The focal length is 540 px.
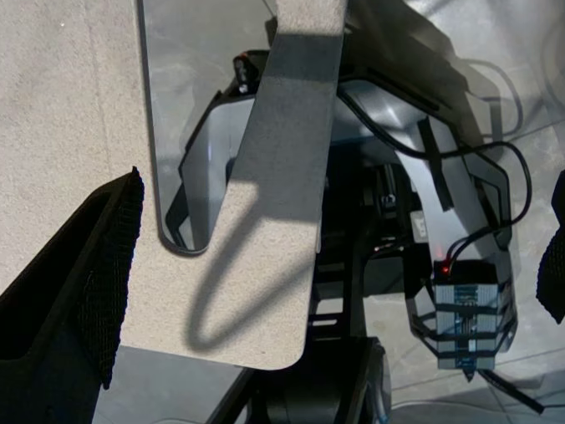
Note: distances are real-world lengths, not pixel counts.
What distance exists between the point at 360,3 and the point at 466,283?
0.519 metres

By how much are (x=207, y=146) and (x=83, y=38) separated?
0.775 metres

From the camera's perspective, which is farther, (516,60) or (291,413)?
(516,60)

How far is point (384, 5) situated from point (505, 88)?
0.858 feet

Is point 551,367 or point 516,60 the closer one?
point 516,60

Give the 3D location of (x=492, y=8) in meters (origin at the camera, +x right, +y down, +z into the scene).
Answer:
(0.354, -0.342, 0.894)

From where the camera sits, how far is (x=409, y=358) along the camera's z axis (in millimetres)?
1419

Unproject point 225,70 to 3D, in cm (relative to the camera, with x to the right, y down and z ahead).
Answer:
(-11.2, -28.2, 108.7)

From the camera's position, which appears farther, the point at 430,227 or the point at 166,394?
the point at 166,394

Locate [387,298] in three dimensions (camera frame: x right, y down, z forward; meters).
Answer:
(0.255, 0.209, 1.302)

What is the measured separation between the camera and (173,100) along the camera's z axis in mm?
1163

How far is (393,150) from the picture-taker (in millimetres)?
833

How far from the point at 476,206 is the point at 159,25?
2.289 feet

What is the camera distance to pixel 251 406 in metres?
0.691

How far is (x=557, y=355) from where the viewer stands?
4.351 feet

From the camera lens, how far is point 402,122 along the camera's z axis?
79.4cm

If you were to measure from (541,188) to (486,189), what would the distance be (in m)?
0.234

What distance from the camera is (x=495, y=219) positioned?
0.884 m

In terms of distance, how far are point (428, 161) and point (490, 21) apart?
0.996 feet

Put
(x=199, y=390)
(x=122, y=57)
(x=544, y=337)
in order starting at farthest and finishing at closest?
(x=199, y=390) > (x=544, y=337) > (x=122, y=57)

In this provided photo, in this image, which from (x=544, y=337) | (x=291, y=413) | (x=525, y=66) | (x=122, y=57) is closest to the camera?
(x=122, y=57)

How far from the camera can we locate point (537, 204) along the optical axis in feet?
3.433

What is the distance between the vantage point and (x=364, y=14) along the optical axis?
959 mm
